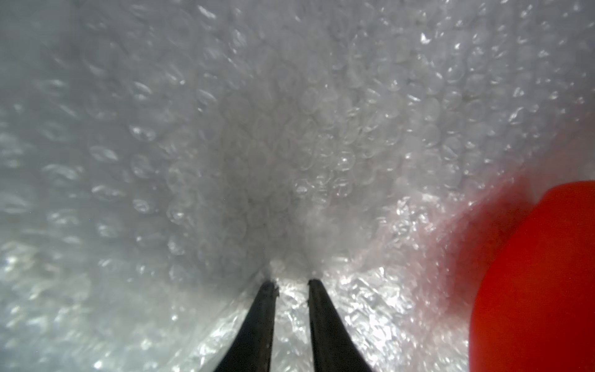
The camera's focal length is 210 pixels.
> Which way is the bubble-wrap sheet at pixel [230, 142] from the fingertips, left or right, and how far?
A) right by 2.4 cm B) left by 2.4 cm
B
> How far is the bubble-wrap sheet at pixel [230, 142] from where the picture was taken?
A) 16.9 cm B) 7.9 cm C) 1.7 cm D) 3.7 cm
B
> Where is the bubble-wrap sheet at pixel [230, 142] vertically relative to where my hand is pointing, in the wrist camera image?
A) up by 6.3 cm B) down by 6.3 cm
A
